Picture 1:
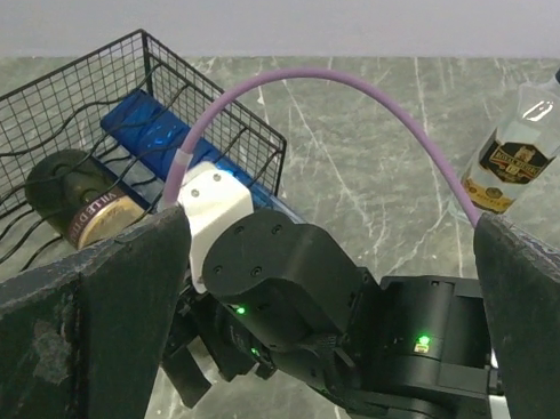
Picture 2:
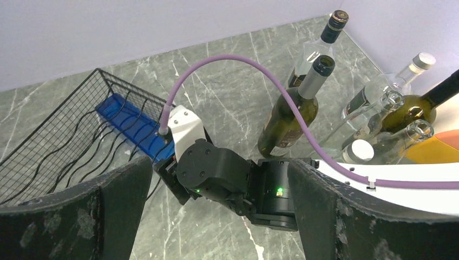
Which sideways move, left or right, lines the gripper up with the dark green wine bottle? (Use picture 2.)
Right.

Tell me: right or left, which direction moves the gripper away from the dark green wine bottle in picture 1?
Right.

